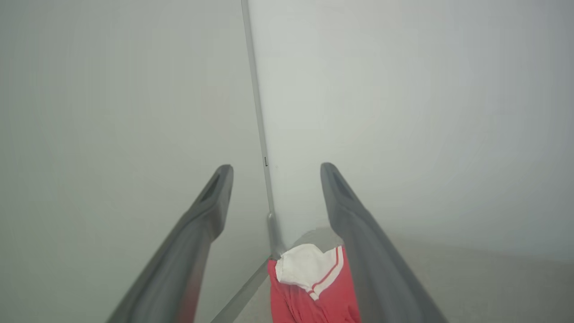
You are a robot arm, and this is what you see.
the spot at (501, 89) depth estimate (cm) = 46.8
depth of the spot at (380, 249) (cm) = 6.0
camera range to the spot at (202, 28) (cm) = 55.6
the spot at (322, 255) observed depth (cm) = 39.1
the spot at (83, 296) z distance from camera (cm) = 35.9
the spot at (322, 255) → the spot at (83, 296) length (cm) = 42.7
the spot at (287, 33) distance from viewpoint (cm) = 67.7
